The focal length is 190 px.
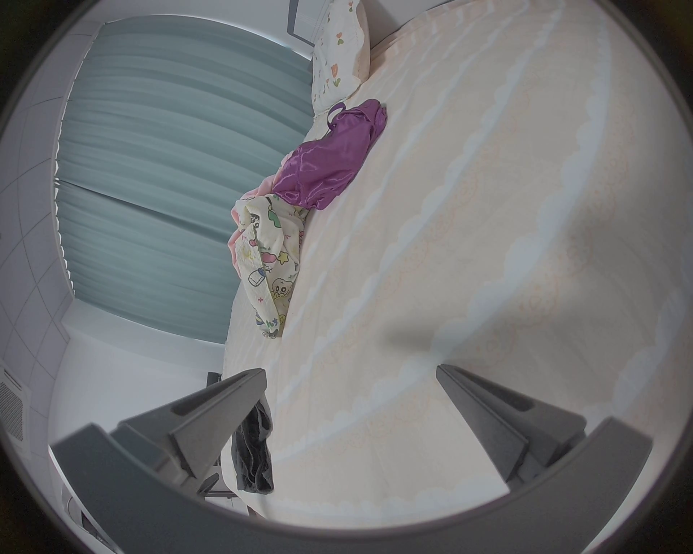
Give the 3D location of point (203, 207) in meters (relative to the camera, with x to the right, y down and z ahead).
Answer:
(-1.209, -0.590, 1.294)

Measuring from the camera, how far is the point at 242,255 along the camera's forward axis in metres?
0.291

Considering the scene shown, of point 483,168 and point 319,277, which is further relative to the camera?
point 319,277

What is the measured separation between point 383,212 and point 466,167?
82 mm

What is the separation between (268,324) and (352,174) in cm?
25.2

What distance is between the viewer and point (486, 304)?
3.20 inches

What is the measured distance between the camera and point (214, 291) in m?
1.845

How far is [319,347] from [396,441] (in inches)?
4.81

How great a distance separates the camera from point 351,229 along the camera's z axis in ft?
0.691

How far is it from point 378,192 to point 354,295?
0.363ft

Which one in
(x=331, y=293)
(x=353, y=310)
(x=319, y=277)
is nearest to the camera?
(x=353, y=310)

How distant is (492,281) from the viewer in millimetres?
81

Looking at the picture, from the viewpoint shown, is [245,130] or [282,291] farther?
[245,130]

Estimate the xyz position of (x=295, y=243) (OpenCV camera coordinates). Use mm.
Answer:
(-95, -62, 340)

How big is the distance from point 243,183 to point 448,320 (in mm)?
1686

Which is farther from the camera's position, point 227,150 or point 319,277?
point 227,150

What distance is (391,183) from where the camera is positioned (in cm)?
17.3

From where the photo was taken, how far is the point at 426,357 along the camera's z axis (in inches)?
3.91

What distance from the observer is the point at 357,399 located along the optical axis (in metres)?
0.130

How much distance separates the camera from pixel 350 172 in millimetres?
241

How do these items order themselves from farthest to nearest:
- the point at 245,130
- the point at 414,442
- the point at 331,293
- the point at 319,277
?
the point at 245,130, the point at 319,277, the point at 331,293, the point at 414,442

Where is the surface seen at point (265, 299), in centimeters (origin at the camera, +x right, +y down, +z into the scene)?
(-12.6, 3.5, 27.8)

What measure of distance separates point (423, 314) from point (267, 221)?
0.933 ft
